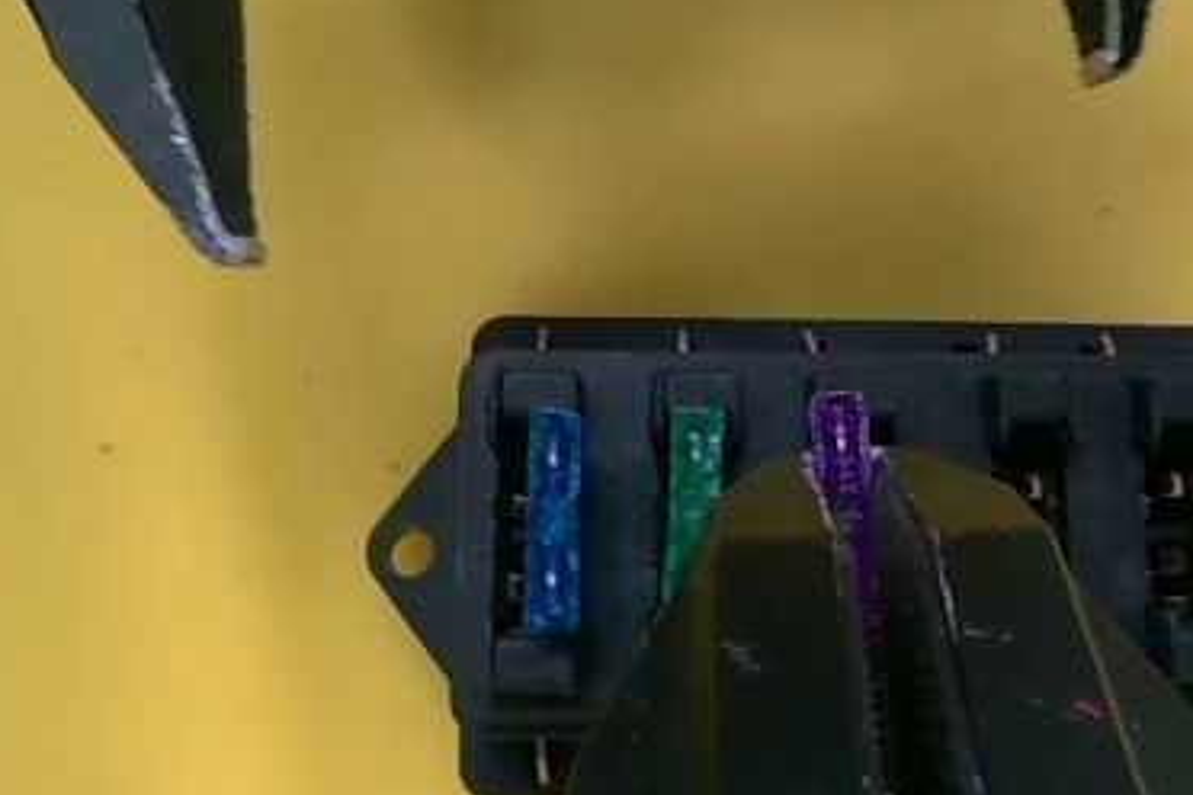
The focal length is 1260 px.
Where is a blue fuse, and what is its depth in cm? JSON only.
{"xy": [553, 559], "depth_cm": 11.7}
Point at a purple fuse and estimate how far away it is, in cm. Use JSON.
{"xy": [838, 415], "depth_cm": 10.9}
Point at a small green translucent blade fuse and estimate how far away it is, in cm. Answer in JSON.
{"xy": [694, 424], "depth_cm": 12.1}
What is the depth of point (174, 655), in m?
0.131
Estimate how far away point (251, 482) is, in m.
0.135
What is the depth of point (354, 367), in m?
0.139
